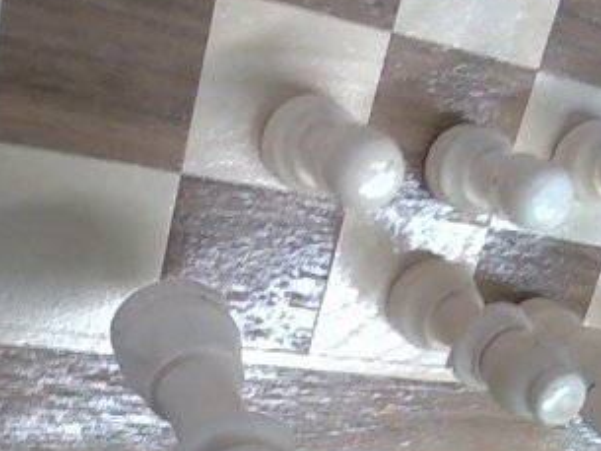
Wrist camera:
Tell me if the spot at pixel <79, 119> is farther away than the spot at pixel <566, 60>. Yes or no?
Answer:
No.
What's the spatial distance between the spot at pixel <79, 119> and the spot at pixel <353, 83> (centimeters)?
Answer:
4.6 centimeters.
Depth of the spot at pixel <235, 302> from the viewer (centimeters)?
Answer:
13.7 centimeters.
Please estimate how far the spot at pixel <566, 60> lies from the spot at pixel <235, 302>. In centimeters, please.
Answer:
7.5 centimeters.
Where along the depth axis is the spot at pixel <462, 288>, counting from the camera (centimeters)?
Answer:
14.0 centimeters.
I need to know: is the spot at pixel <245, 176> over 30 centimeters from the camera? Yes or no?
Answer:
No.
